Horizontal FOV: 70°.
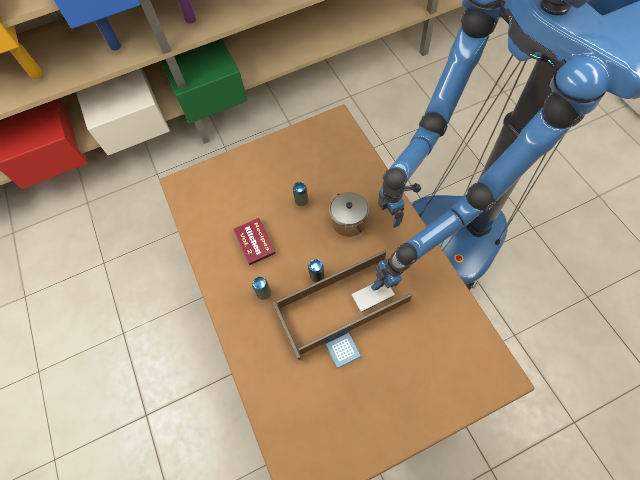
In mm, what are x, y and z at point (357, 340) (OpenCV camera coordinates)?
(141, 378, 1704)

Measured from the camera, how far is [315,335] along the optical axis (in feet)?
5.649

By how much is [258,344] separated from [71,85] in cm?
182.4

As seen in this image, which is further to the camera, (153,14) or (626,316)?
(626,316)

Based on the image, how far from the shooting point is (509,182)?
1.456 meters

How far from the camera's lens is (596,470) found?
2.209 meters

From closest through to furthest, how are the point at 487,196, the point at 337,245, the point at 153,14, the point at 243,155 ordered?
the point at 487,196
the point at 337,245
the point at 243,155
the point at 153,14

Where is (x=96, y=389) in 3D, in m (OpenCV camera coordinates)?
(-1.242, 0.831, 2.517)

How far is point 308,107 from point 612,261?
7.295ft

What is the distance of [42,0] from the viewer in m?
2.099

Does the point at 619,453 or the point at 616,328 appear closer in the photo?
the point at 619,453

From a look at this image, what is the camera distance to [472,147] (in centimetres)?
309.6

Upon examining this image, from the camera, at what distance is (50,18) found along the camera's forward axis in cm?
268.5

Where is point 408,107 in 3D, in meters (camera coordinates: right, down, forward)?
(0.642, -0.961, 3.284)

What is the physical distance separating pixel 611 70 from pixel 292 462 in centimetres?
151.0

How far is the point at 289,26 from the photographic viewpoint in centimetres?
320.0

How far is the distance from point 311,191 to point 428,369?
888 millimetres

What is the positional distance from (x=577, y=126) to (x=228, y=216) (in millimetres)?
2553

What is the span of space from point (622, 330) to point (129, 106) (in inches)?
122.47

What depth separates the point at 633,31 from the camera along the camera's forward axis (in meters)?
1.207

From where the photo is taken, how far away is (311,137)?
7.027 feet

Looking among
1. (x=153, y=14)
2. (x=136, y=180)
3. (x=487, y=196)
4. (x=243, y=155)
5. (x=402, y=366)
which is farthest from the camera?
(x=136, y=180)

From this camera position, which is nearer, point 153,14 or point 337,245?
point 337,245
